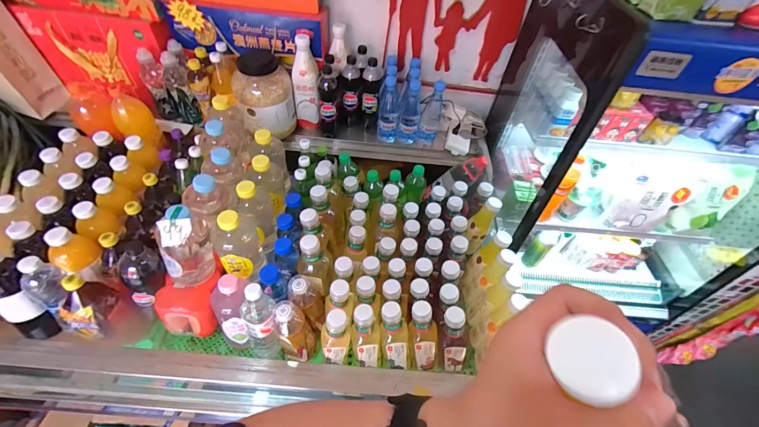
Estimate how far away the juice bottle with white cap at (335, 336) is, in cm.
71.2
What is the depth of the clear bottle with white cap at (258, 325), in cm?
72.6
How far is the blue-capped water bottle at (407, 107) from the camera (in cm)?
113.4
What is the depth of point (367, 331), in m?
0.697
